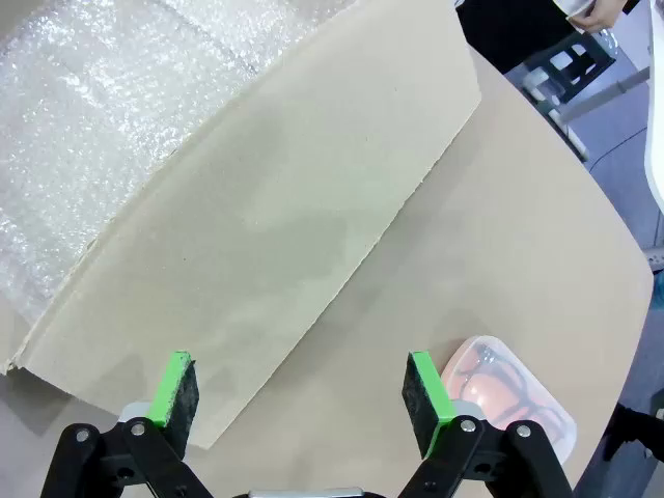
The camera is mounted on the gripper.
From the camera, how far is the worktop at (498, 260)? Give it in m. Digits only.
0.287
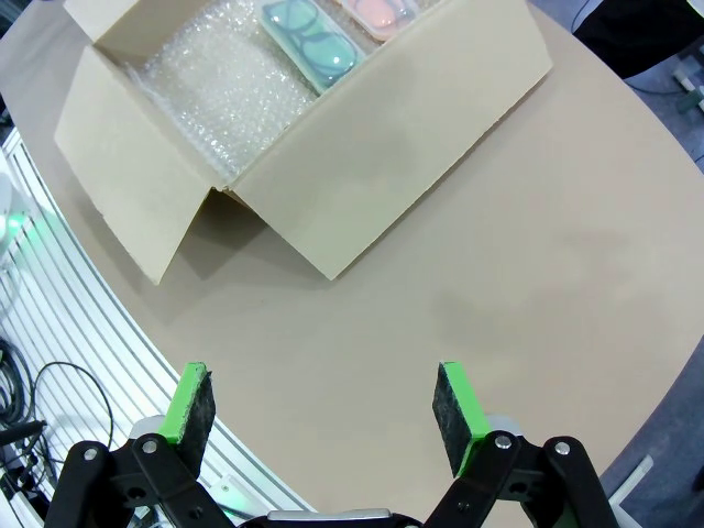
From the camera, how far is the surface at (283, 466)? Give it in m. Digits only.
0.371
